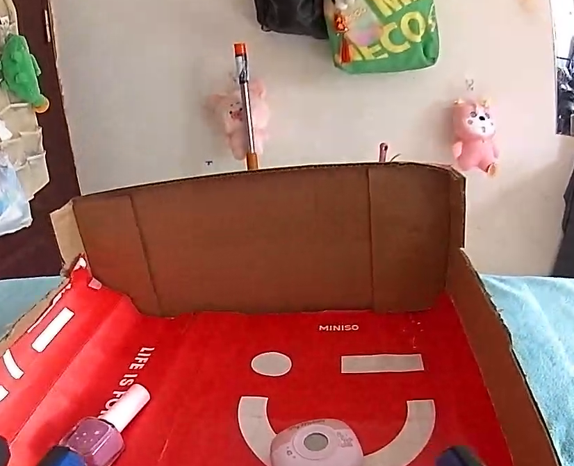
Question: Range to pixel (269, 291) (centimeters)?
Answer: about 39.0 centimeters

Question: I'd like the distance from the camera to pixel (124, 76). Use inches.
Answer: about 53.5 inches

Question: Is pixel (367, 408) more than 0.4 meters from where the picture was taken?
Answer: no

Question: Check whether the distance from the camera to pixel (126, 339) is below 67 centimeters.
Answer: yes

